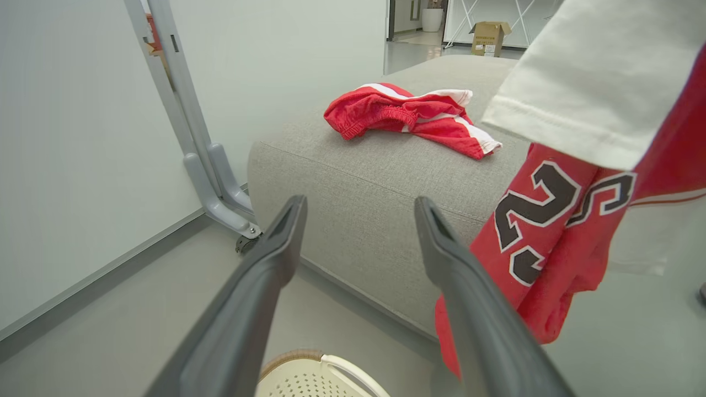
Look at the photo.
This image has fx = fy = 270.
Query: what depth is the spot at (253, 323) at
(Unit: mm) Just the number.
Result: 61
Query: Guess how far the spot at (626, 39) is from the lens. (Unit: mm) Just the number.
Result: 123
Query: distance from camera to the spot at (413, 327), in mm? Just the number.
Result: 452
Query: is the spot at (79, 144) nearer to camera compared to the spot at (156, 311)
(yes/no)
Result: Yes.
Query: Where along the depth axis is the spot at (154, 293), counting from the camera, in mm? Just the number.
Result: 607
Query: what is distance of the spot at (458, 309) to the camera
(Unit: mm) Just the number.
Result: 69
Query: how far apart the spot at (156, 311) and the spot at (458, 309)
(Unit: mm) Just the number.
Result: 716
